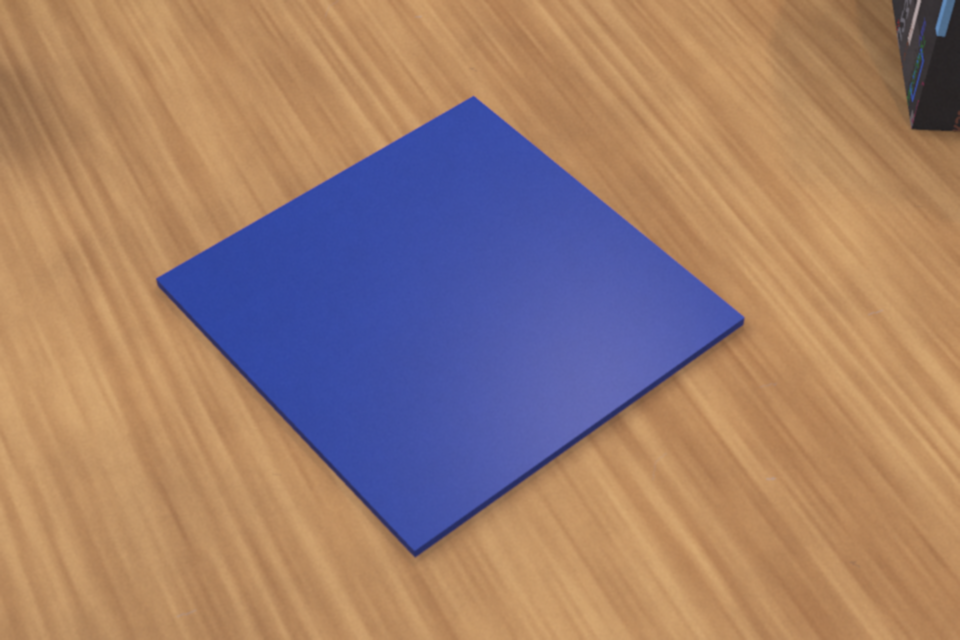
(1) Estimate depth: the tile @ (447,318). Answer in a sentence.
Solution: Looking through the camera, the tile @ (447,318) is about 41.8 centimetres away.
(2) From this vantage point, how far off is pixel (509,365)? Answer in a sentence.
Solution: From the lens, pixel (509,365) is about 40.8 centimetres away.
(3) Checking: how far is pixel (477,135) from my camera right now? Answer in a sentence.
Solution: The distance from the camera to pixel (477,135) is 45.9 centimetres.
(4) camera to pixel (569,191) distance pls
Answer in a sentence.
Solution: The distance from the camera to pixel (569,191) is 44.6 centimetres.
